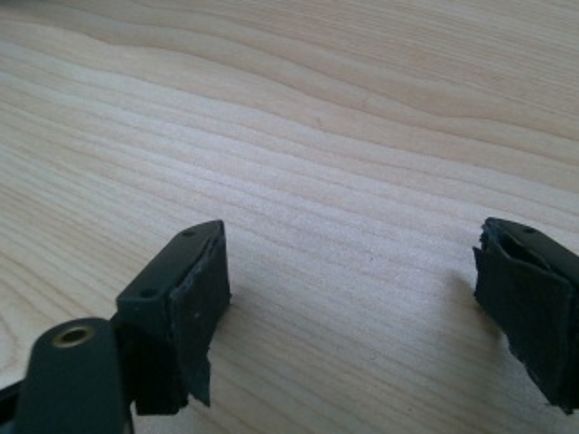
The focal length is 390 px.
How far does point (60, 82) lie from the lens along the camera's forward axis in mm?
156

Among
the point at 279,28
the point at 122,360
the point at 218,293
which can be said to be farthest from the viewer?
the point at 279,28

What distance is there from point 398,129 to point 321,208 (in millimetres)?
42

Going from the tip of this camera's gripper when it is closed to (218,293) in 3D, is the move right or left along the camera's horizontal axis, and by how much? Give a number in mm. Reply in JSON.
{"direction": "left", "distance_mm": 33}

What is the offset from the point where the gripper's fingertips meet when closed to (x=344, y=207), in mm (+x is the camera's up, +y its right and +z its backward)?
(9, -1, -8)

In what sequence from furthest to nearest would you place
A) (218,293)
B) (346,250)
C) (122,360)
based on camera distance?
(346,250), (218,293), (122,360)

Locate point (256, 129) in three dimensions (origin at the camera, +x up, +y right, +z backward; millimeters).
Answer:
(30, -11, -138)

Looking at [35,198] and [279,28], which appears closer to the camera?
[35,198]

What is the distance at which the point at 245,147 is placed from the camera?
13.4cm

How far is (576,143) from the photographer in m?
0.126

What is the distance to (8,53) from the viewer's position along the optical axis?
0.545 feet

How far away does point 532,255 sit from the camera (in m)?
0.070

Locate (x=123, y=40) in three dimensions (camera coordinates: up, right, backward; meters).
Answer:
(0.072, -0.068, -0.166)

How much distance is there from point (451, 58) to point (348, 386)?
0.128 metres

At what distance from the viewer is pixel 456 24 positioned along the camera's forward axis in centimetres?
16.1

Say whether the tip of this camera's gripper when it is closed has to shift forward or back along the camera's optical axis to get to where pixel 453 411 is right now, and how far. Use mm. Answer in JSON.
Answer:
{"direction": "back", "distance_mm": 22}

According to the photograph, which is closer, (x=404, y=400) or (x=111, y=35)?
(x=404, y=400)

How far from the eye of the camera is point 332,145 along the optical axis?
0.433 ft

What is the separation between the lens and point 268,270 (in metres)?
0.111

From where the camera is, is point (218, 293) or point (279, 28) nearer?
point (218, 293)

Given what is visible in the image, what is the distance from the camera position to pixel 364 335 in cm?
10.0

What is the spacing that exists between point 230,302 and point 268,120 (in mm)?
66

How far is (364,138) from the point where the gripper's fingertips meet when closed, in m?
0.040

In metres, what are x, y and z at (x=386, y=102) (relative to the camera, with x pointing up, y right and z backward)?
(0.042, 0.035, -0.141)

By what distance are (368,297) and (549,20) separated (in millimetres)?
149

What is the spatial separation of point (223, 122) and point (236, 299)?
6.5 centimetres

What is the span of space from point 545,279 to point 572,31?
0.146 meters
